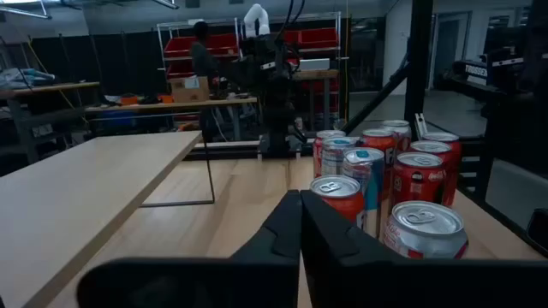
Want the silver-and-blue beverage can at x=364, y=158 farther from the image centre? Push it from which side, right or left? left
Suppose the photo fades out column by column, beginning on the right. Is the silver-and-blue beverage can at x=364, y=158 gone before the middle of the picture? yes
